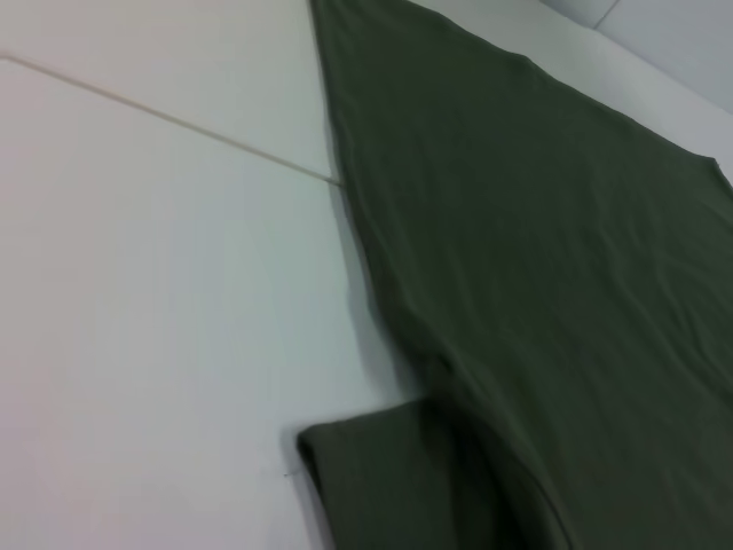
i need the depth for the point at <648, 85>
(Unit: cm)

Approximately 89.3 centimeters

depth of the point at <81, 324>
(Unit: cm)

Approximately 21.7 centimeters

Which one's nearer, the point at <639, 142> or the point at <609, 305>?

The point at <609, 305>

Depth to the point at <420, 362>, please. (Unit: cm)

Approximately 28.7 centimeters

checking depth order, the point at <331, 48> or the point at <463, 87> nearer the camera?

The point at <331, 48>

